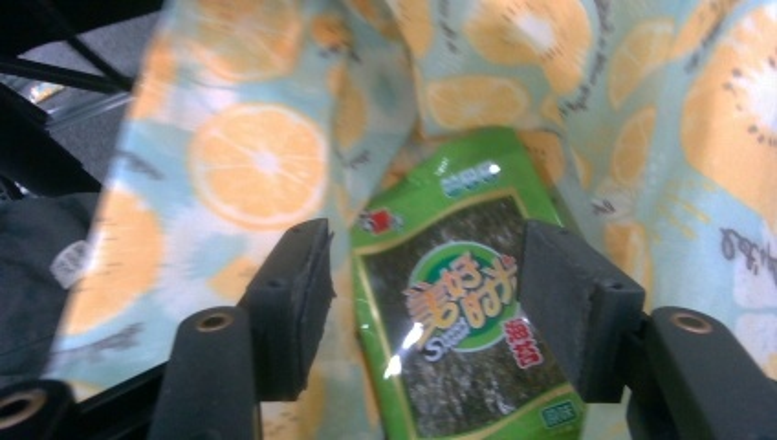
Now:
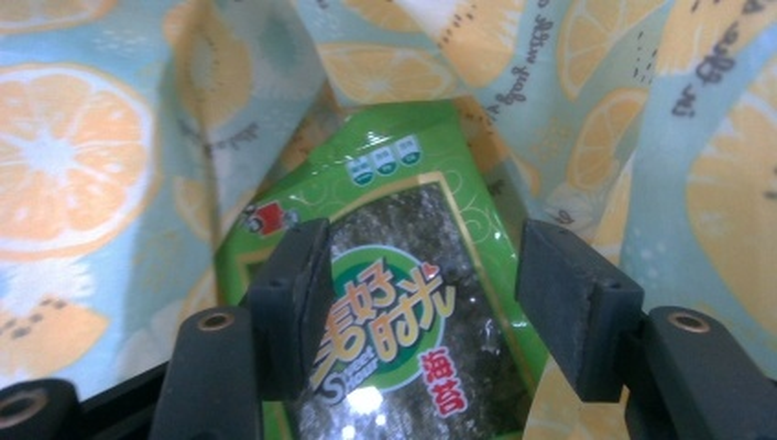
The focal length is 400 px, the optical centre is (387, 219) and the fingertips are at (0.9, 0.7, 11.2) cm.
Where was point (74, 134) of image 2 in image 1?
[280, 150]
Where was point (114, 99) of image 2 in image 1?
[303, 129]
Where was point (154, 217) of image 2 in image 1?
[327, 209]
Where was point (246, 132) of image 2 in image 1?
[362, 157]
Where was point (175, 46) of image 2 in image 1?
[335, 96]
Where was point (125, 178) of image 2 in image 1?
[310, 181]
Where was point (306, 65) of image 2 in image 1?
[403, 107]
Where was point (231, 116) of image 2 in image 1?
[351, 145]
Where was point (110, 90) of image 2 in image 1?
[302, 123]
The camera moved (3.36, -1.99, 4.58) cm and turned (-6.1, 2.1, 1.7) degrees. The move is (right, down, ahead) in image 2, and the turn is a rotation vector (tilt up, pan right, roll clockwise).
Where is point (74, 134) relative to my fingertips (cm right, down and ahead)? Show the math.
Match in image 1: (280, 150)
Lens distortion: small
Corrected for the turn = (280, 150) rotated by (6.1, -2.1, -1.7) degrees = (259, 108)
Shift in x = 259 − 74 = 185 px
Pixels from centre = 259 − 387 = -128 px
Depth = (focal length × move right − pixels from centre × move ahead) / shift = (400 × 3.36 − (-128) × 4.58) / 185 = (1344 − (-586.24)) / 185 = 1930.24 / 185 = 10.4 cm
Right of the camera ≈ -8.3 cm
Down from the camera ≈ -2.2 cm
From the fingertips = (right, down, depth) − fingertips = (-8.3, -2.2, 10.4) − (0.9, 0.7, 11.2) = (-9.2, -2.9, -0.8) cm
Would closing now pinch that exact spot? no
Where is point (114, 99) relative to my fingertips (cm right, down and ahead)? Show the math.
Match in image 1: (303, 129)
Lens distortion: small
Corrected for the turn = (303, 129) rotated by (6.1, -2.1, -1.7) degrees = (281, 85)
Shift in x = 281 − 114 = 167 px
Pixels from centre = 281 − 387 = -106 px
Depth = (focal length × move right − pixels from centre × move ahead) / shift = (400 × 3.36 − (-106) × 4.58) / 167 = (1344 − (-485.48)) / 167 = 1829.48 / 167 = 11.0 cm
Right of the camera = (x − centre x) × depth / focal length = (114 − 387) × 11.0 / 400 = -7.5 cm
Down from the camera = (y − centre y) × depth / focal length = (99 − 219) × 11.0 / 400 = -3.3 cm
From the fingertips = (right, down, depth) − fingertips = (-7.5, -3.3, 11.0) − (0.9, 0.7, 11.2) = (-8.4, -4.0, -0.2) cm
Would closing now pinch that exact spot? no
